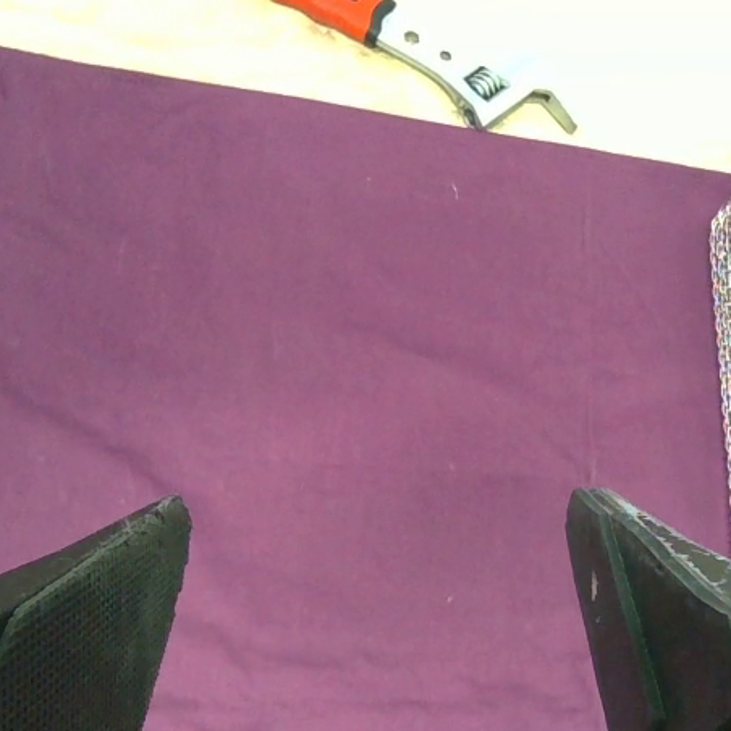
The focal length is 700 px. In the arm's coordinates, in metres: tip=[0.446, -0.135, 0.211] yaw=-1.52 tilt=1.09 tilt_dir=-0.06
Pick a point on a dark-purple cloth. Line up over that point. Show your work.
Dark-purple cloth: at (114, 288)
Going straight down, the gripper lands at: (316, 529)
Gap right in the picture ≈ -0.101 m
Gap up in the picture ≈ 0.109 m
Picture right, in the arm's axes = (cos(yaw), sin(yaw)) = (cos(-1.52), sin(-1.52)) = (0.051, -0.999)
Picture up, in the arm's axes = (-sin(yaw), cos(yaw)) = (0.999, 0.051)
Move = gap right × picture right + gap up × picture up = -0.101 × (0.051, -0.999) + 0.109 × (0.999, 0.051) = (0.104, 0.106) m
New position = tip + move = (0.446, -0.135) + (0.104, 0.106) = (0.550, -0.029) m
Length of the move = √(0.104² + 0.106²) = 0.148 m
Lined up before moving (within 0.02 m)? 0.148 ≥ 0.02, so no
